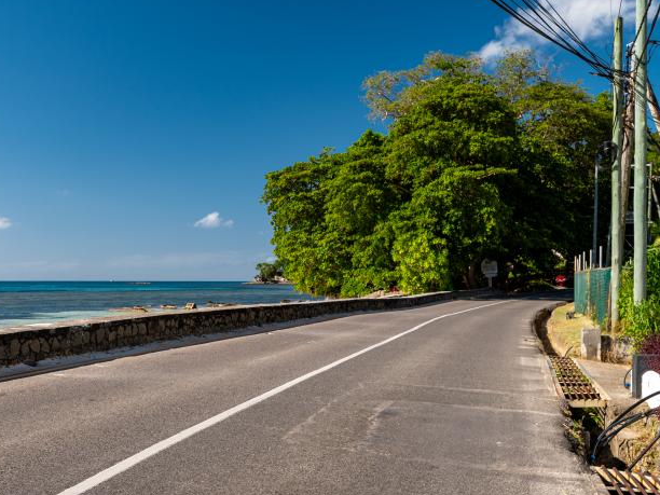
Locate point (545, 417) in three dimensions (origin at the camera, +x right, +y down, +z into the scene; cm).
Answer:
(246, 198, 732)

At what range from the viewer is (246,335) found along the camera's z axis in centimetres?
1588

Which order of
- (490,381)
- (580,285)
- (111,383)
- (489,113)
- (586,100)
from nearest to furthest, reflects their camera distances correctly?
(111,383)
(490,381)
(580,285)
(489,113)
(586,100)

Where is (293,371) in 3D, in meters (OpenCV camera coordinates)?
(-0.61, 2.03, 9.75)

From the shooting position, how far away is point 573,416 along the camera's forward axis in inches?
336

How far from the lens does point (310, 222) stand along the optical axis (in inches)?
2087

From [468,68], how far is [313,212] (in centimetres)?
2254

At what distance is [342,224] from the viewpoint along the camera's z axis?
4678 centimetres

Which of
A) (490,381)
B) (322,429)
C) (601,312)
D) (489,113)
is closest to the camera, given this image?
(322,429)

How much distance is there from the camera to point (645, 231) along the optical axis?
14546 mm

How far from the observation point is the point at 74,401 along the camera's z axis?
686cm

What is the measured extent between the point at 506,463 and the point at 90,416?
415 cm

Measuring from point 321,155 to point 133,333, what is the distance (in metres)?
43.0

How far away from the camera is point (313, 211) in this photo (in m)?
52.5

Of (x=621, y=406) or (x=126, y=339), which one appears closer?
(x=621, y=406)

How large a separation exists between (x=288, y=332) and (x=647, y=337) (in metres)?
8.96

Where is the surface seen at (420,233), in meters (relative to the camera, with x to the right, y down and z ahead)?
(5.87, -0.91, 41.52)

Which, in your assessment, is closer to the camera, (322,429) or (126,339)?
(322,429)

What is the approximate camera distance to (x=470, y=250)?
145 feet

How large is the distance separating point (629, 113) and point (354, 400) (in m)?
13.5

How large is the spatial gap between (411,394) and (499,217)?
3447cm

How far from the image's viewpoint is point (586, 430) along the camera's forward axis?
7540 millimetres

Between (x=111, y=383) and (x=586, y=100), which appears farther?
(x=586, y=100)
